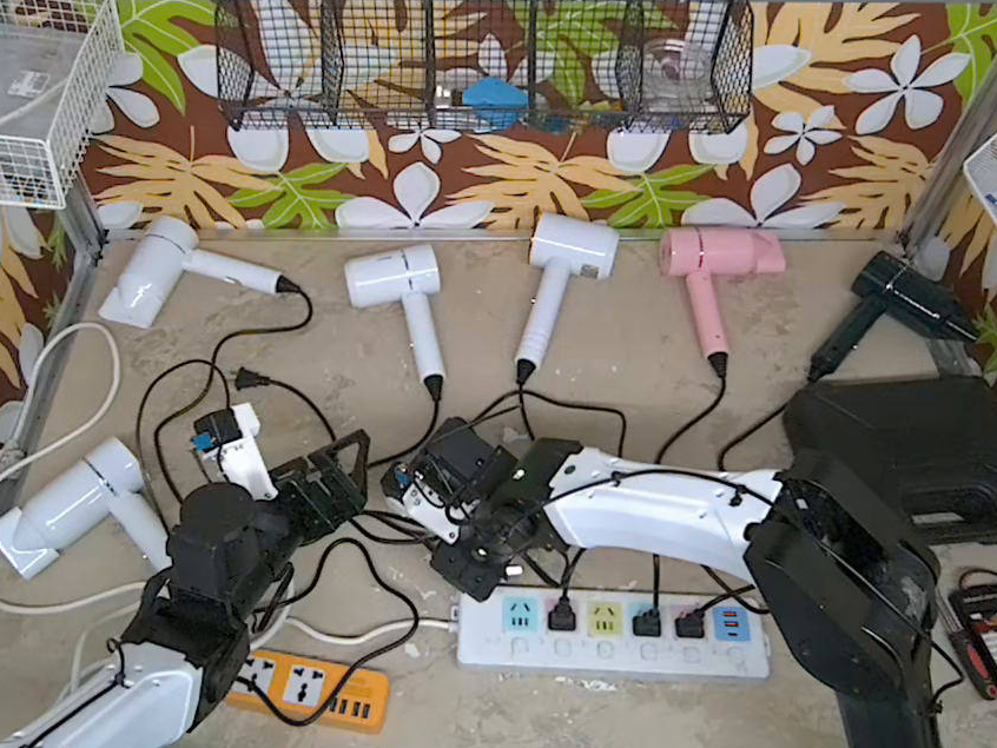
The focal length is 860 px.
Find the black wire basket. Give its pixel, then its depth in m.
(332, 35), 0.983 m
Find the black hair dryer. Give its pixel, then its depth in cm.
(896, 286), 110.9 cm
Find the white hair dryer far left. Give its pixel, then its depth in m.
(165, 250), 1.142 m
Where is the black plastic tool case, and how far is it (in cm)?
(968, 475), 91.9 cm
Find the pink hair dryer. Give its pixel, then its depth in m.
(697, 255), 1.136 m
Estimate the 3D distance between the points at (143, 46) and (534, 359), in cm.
60.5
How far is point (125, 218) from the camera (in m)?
1.259
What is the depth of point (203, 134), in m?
1.140
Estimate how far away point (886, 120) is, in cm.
113.0
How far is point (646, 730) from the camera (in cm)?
82.6
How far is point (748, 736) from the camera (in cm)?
82.4
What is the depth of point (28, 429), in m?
1.088
